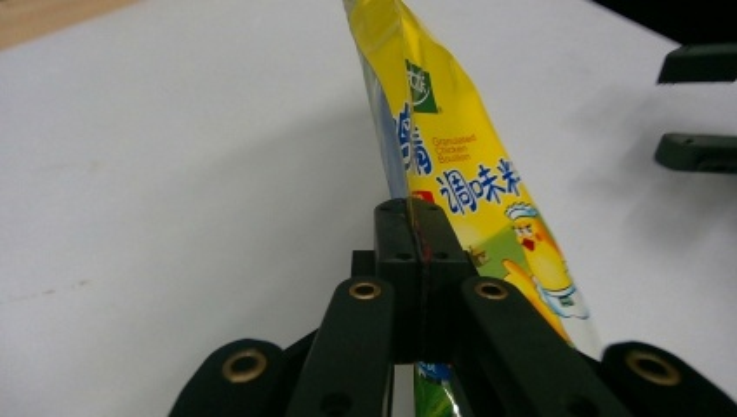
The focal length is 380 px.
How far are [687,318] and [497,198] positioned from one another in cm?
14.1

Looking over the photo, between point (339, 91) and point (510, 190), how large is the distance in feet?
0.486

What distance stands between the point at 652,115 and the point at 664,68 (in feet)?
0.187

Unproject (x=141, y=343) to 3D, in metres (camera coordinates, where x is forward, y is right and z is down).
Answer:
(0.167, -0.102, 0.060)

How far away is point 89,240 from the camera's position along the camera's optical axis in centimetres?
18.8

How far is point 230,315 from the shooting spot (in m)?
0.178

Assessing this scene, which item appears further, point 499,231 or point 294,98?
point 294,98

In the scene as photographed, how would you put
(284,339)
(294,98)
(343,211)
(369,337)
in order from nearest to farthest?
(369,337) < (284,339) < (343,211) < (294,98)

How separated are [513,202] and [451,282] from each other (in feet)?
0.298

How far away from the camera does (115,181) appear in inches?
8.15

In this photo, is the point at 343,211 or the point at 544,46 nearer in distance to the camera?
the point at 343,211

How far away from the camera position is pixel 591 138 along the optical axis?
0.265m

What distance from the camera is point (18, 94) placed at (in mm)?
230

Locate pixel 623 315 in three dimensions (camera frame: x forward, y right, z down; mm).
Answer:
(200, 136, 57)

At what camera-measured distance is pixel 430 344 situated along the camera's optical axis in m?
0.084

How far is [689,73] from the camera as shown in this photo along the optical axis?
0.234 metres

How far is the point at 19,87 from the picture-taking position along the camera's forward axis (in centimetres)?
23.3

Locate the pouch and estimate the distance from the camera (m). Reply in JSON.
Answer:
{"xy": [461, 165], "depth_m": 0.161}
